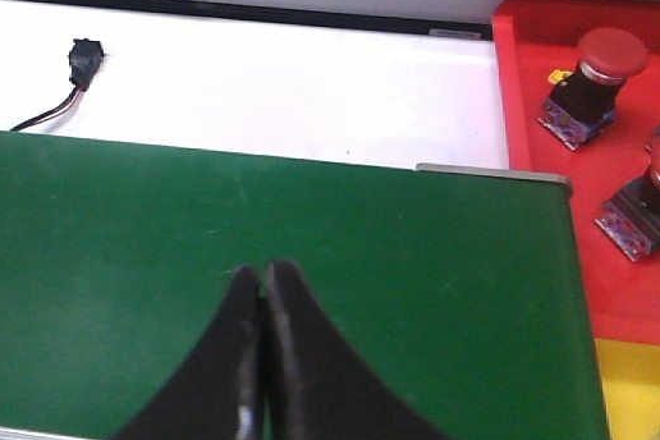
Would the part of the red tray at column 537, row 28 survive a crop that discards the left half of the image? yes
Which way should a virtual pan shift the view, right or left, so that the red tray at column 537, row 28 drifts toward the centre? right
To blur out the red button at column 612, row 51 for privacy, which half of the image can stay sharp, left or right? left
Which half of the photo should I crop off to keep the red button at column 612, row 51, right or left? left
